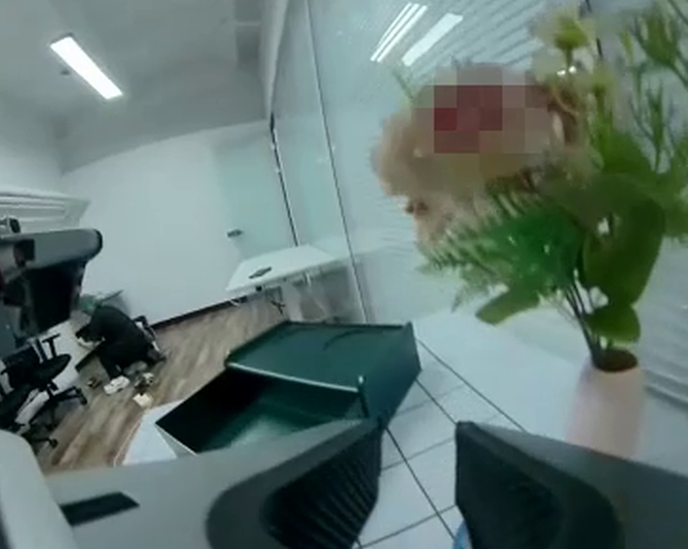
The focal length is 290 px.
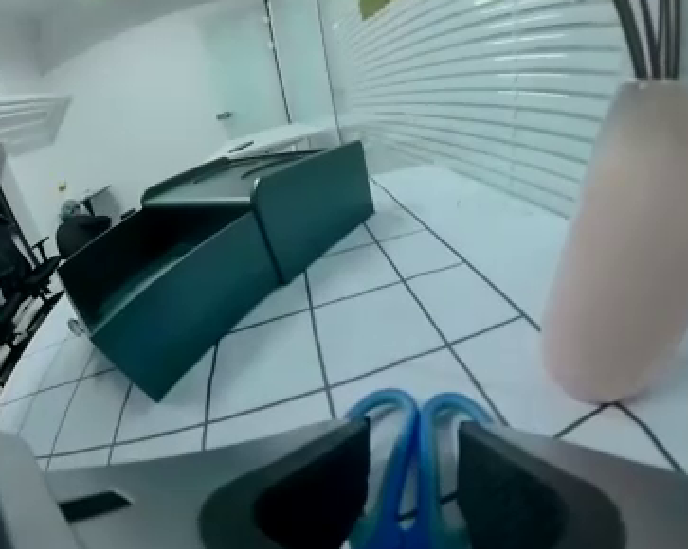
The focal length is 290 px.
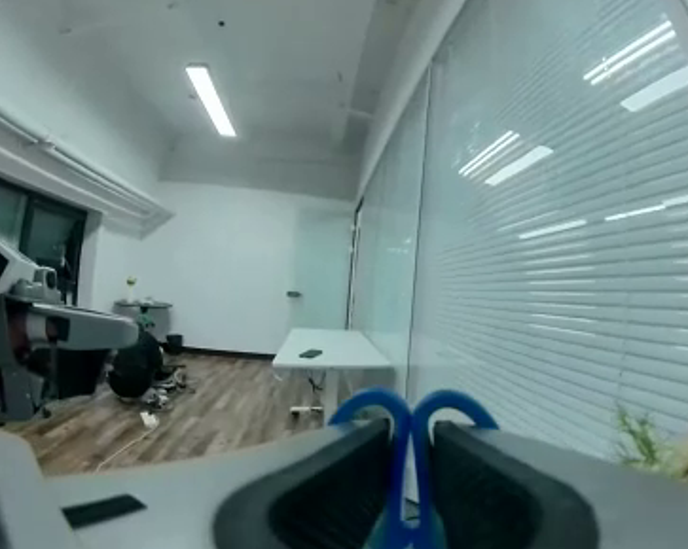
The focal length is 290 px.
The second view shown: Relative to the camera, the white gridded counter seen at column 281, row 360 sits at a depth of 0.17 meters.
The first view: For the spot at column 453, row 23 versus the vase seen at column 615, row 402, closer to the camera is the vase seen at column 615, row 402.
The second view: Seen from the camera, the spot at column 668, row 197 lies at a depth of 0.04 meters.
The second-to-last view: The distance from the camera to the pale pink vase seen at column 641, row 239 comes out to 0.05 meters.
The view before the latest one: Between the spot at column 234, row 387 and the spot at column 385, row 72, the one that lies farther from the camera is the spot at column 385, row 72.
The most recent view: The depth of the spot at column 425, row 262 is 1.14 meters.
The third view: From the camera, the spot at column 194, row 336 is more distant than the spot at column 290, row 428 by 2.05 meters.
